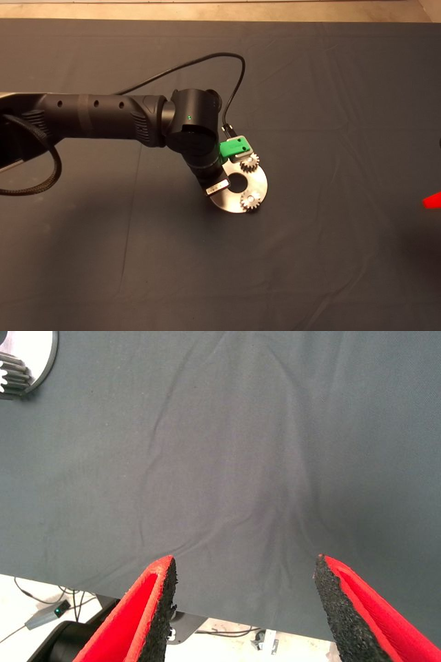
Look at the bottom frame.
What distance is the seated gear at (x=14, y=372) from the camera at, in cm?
24.6 centimetres.

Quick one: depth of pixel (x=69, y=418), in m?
0.272 metres.

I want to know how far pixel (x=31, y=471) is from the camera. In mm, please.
292 millimetres.

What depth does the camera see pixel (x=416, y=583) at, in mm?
288 millimetres.

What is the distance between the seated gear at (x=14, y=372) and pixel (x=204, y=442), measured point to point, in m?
0.188 metres.

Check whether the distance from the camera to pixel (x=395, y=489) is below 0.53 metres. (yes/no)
Yes.

